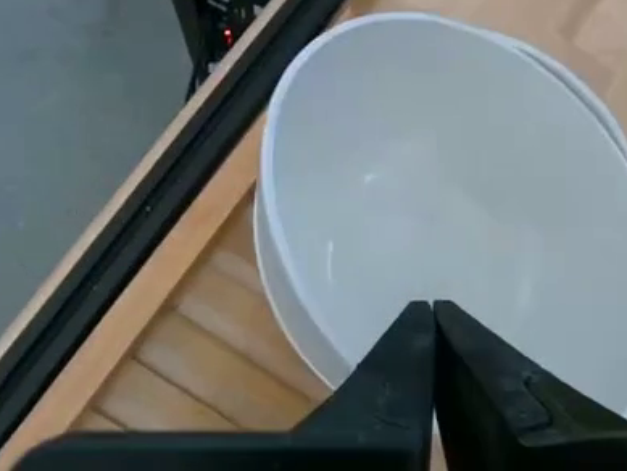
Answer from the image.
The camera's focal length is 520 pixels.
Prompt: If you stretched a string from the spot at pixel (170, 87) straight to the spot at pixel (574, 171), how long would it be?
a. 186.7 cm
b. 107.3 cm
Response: b

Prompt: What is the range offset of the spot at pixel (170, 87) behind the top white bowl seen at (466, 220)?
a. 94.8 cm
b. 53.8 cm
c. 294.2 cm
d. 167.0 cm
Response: a

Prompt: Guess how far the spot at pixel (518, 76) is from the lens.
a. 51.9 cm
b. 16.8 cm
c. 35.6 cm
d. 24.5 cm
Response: b

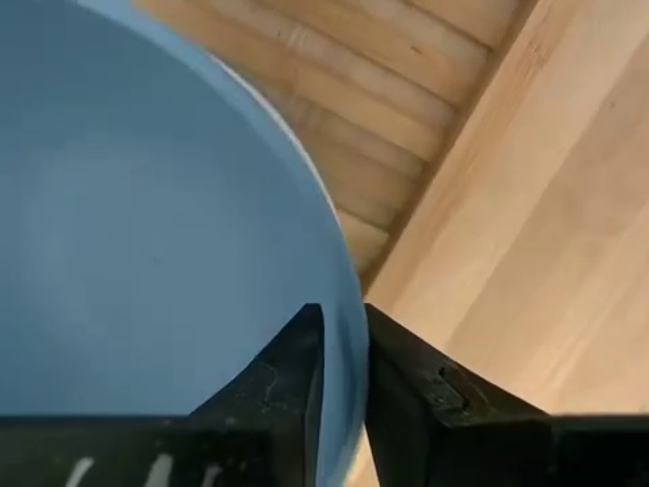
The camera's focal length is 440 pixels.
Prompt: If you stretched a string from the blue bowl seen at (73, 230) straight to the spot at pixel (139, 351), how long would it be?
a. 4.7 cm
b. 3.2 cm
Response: a

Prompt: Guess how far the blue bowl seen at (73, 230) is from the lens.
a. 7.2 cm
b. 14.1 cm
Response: b

